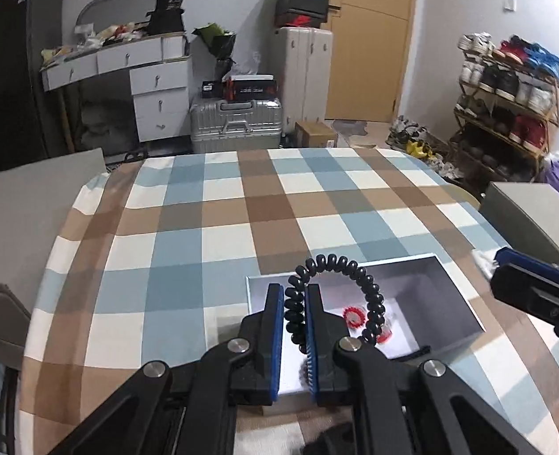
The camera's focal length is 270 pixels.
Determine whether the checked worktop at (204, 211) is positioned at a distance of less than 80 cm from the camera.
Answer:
Yes.
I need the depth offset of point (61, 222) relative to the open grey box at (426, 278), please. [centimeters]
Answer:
Point (61, 222) sits 7.2 cm further back.
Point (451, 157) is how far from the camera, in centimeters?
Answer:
Close to 151.2 cm.
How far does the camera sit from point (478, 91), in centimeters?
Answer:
Close to 121.5 cm.
